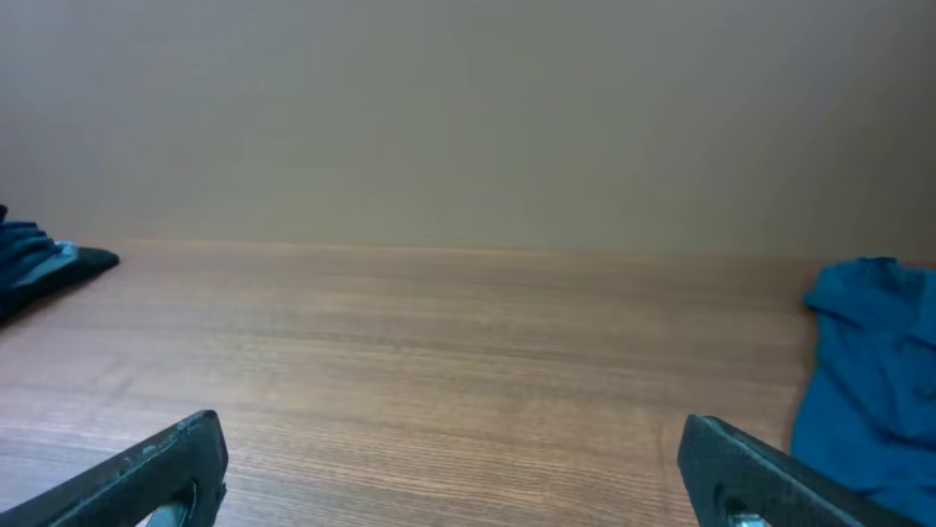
**Question:** Estimate how much forward motion is left before the fingertips draw level with the blue garment at (866, 419). In centimetres, please. Round it. Reply in plain English.
**Answer:** That'd be 17 cm.

**Question:** Does the blue garment at (866, 419) appear on the left or right relative to the tool tip? Reply in plain English.
**Answer:** right

